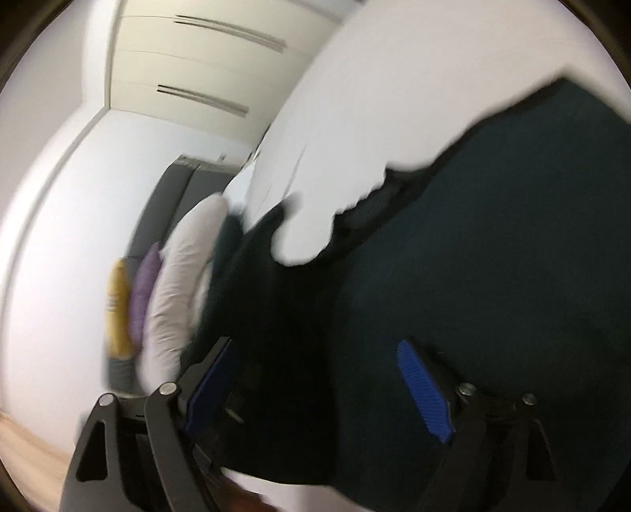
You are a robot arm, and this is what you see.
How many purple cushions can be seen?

One

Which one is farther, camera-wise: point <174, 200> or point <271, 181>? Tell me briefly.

Looks like point <174, 200>.

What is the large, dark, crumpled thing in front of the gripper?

A piece of dark fabric, possibly clothing

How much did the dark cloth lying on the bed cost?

The photo can't show what it cost.

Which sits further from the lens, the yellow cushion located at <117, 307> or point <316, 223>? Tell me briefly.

Farther: the yellow cushion located at <117, 307>

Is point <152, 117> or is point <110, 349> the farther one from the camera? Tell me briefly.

The more distant is point <152, 117>.

